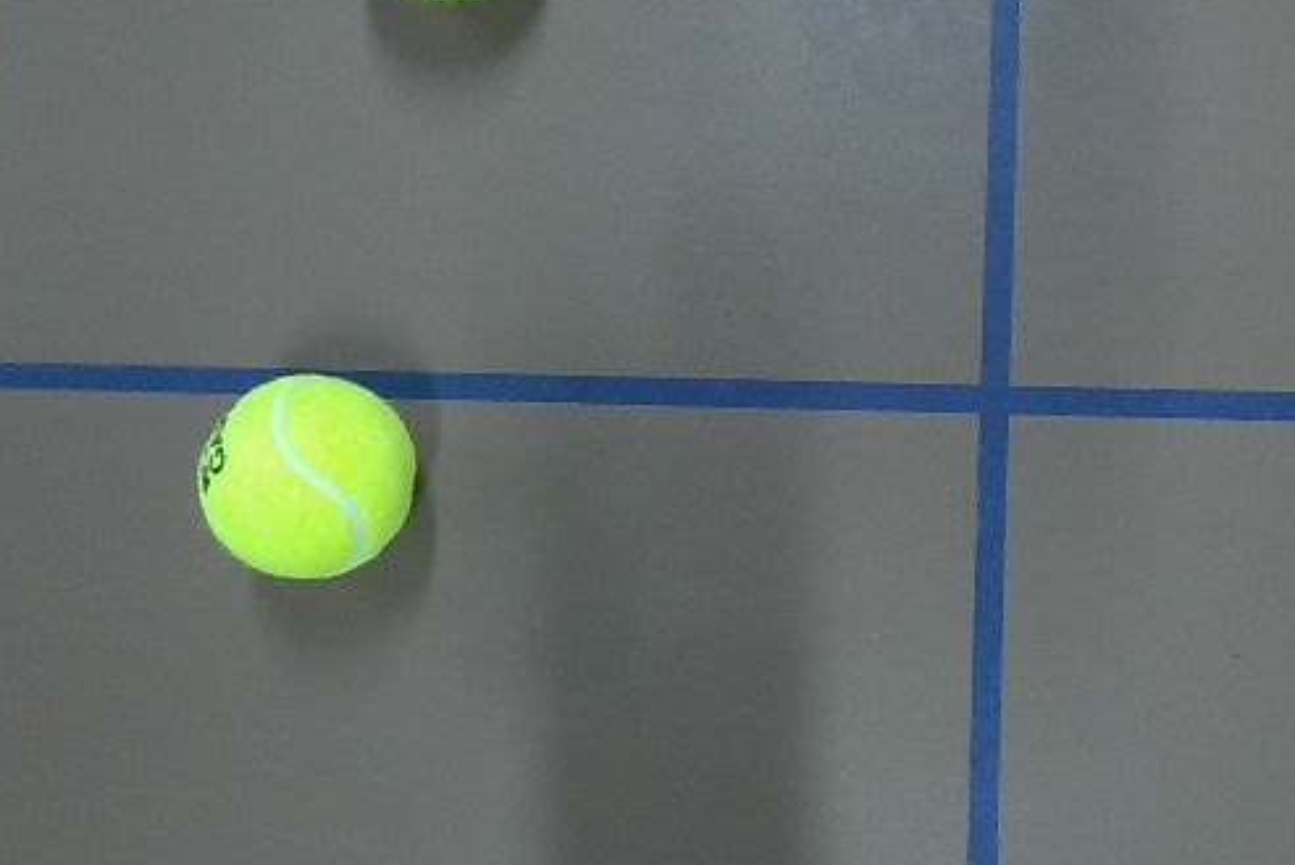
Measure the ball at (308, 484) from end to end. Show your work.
Real size: about 6.6 cm
Edge pixels: (308, 374), (308, 579)
Size in the image = 579 - 374 = 205 px
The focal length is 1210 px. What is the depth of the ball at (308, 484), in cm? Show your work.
Distance from the camera = focal length * real size / size in the image = 1210 * 6.6 / 205 = 39.0 cm
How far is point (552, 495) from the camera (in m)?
0.43
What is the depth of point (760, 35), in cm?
44.1
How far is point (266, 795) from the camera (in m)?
0.43
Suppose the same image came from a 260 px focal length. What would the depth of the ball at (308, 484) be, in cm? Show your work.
Distance from the camera = focal length * real size / size in the image = 260 * 6.6 / 205 = 8.4 cm
